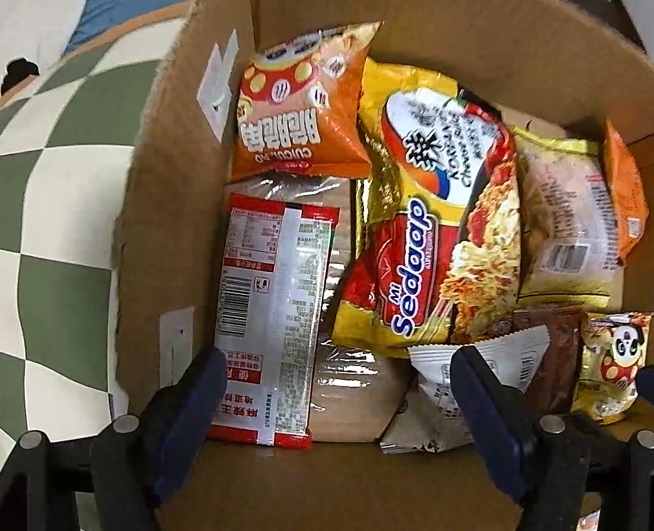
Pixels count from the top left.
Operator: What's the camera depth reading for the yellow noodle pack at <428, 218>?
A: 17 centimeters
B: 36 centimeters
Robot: A: 17 centimeters
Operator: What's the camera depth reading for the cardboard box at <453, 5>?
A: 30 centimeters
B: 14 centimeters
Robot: B: 14 centimeters
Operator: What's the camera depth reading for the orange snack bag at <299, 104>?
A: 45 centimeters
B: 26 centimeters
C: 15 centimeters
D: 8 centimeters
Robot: C: 15 centimeters
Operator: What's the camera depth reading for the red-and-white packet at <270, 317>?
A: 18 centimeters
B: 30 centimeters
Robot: A: 18 centimeters
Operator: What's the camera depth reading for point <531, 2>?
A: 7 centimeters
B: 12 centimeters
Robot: B: 12 centimeters
